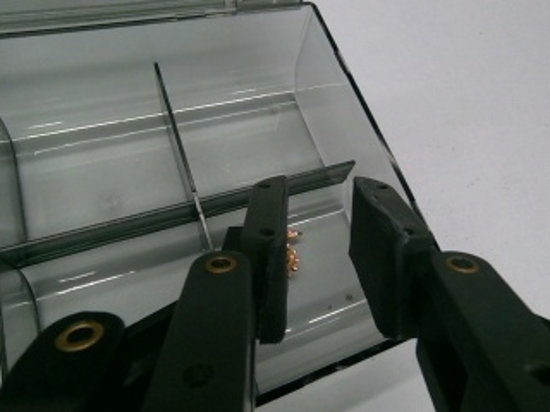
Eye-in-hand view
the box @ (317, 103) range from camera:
156 mm
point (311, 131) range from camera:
167 mm
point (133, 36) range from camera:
143 mm
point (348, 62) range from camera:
190 mm
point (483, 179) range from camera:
176 mm
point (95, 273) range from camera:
133 mm
